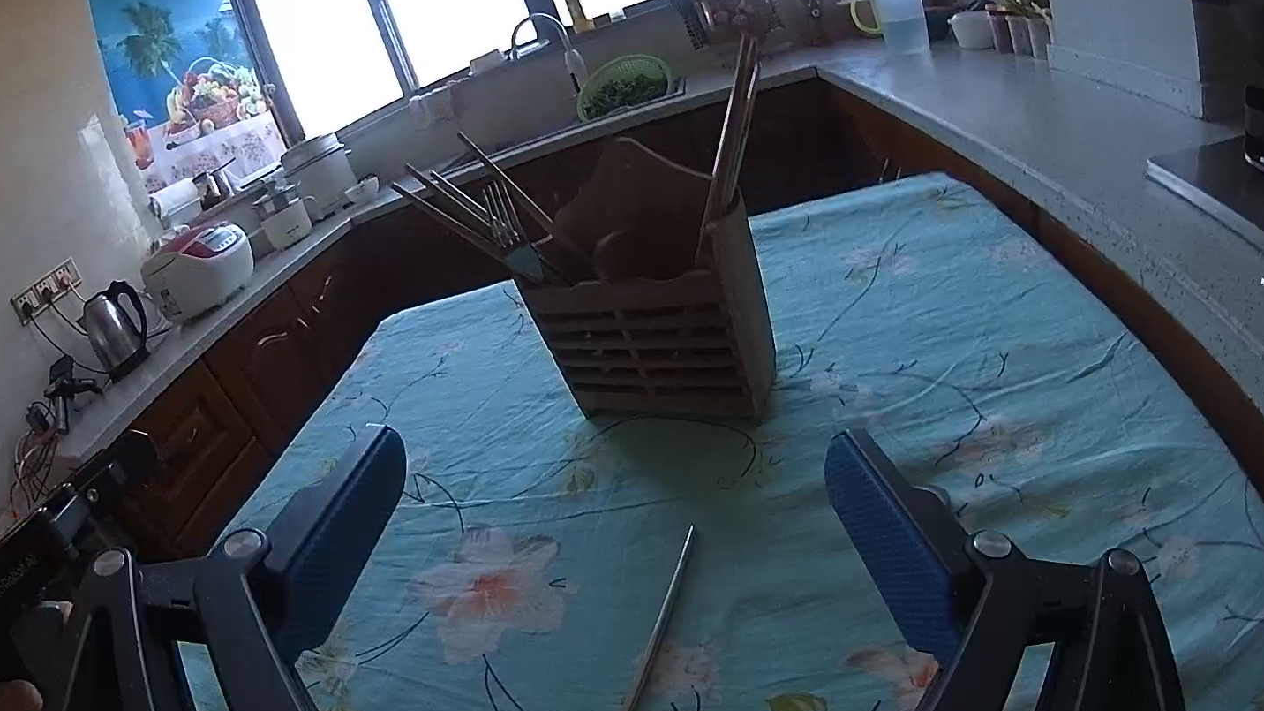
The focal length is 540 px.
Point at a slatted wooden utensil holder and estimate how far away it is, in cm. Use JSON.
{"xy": [688, 343], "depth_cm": 31.3}
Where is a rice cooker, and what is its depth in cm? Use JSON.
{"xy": [203, 263], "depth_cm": 103.4}
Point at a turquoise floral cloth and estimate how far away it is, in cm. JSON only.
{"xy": [473, 674], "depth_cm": 21.6}
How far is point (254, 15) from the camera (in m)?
1.861
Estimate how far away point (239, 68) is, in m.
1.831
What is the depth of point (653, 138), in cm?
128.8
